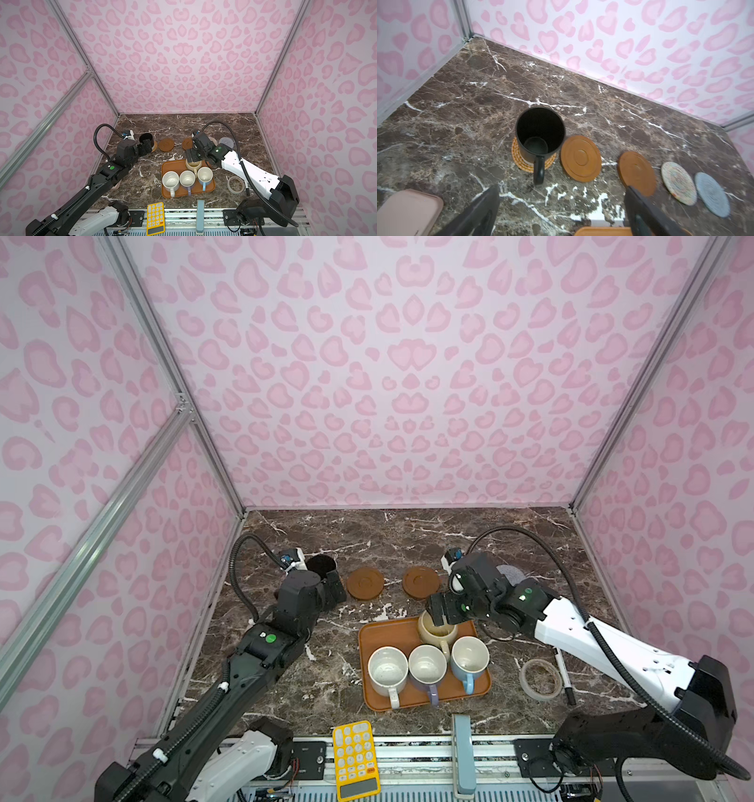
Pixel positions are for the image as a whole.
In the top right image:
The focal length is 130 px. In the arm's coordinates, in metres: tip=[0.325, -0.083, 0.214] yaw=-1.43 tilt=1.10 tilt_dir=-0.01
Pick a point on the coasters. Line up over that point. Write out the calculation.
Coasters: pixel (581, 158)
Going straight down, the gripper lands at: (529, 208)
Error right in the image: about 0.114 m
Error up in the image: about 0.098 m
Image right, in the arm's axes = (cos(yaw), sin(yaw)) = (cos(-1.43), sin(-1.43)) = (0.140, -0.990)
Image up, in the arm's axes = (-sin(yaw), cos(yaw)) = (0.990, 0.140)
Move = error right * image right + error up * image up = 0.114 * (0.140, -0.990) + 0.098 * (0.990, 0.140) = (0.113, -0.099) m
Target = tip + move = (0.325, -0.083) + (0.113, -0.099) = (0.438, -0.182) m
Distance to move = sqrt(0.113^2 + (-0.099)^2) = 0.150 m
Lined up before the move (within 0.02 m)? 0.150 >= 0.02, so no
